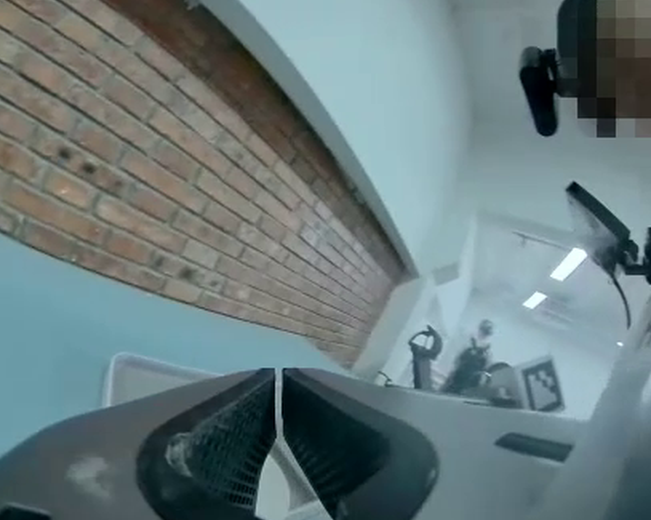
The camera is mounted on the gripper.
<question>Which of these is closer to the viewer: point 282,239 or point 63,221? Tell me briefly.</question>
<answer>Out of point 282,239 and point 63,221, closest to the camera is point 63,221.</answer>
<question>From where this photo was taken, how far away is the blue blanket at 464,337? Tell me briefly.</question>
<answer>I don't see any blue blanket in this image.</answer>
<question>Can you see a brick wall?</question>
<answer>yes</answer>
